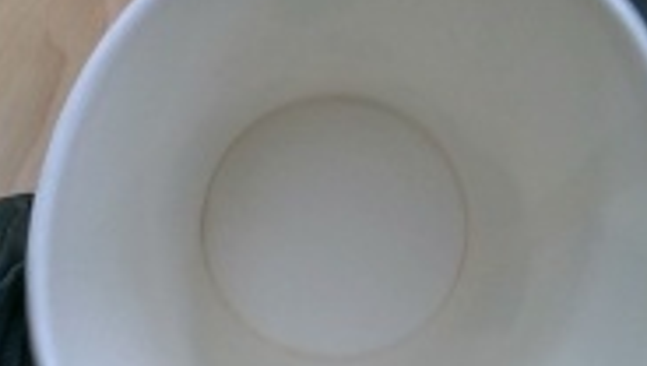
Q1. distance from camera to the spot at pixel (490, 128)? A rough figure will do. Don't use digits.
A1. eleven centimetres

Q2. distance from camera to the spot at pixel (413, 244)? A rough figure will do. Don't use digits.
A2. thirteen centimetres

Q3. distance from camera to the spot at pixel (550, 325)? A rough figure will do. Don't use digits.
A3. ten centimetres

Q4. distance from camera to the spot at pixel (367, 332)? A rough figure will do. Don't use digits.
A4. thirteen centimetres

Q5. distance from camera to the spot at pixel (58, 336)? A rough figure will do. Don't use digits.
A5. eight centimetres

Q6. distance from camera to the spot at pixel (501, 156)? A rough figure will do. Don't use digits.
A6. eleven centimetres

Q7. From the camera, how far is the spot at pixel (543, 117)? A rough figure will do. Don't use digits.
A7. ten centimetres

